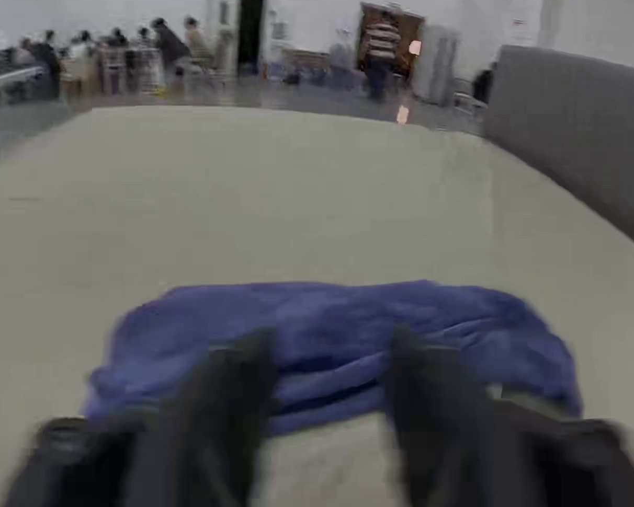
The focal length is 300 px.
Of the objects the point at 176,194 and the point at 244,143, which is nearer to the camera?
the point at 176,194

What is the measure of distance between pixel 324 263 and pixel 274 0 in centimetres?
687.4

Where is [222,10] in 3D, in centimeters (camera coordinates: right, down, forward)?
(-213.4, -510.6, 469.2)

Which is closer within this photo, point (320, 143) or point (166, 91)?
point (320, 143)

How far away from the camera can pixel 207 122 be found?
1.01 metres

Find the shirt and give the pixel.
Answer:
(339, 316)

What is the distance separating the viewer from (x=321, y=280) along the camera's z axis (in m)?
0.40

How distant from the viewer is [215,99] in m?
4.12

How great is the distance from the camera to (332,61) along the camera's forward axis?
5.42 metres

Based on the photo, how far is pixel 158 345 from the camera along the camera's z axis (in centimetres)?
27.1

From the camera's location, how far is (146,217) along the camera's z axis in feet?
1.51

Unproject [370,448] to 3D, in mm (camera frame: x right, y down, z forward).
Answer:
(44, 175, 228)

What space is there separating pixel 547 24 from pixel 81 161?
8.65 m

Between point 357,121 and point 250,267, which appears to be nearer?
point 250,267

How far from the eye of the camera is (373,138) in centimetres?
101.9

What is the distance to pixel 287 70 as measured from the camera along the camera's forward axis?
18.018ft

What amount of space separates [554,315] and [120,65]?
19.357 feet

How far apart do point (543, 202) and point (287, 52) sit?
630.2 centimetres
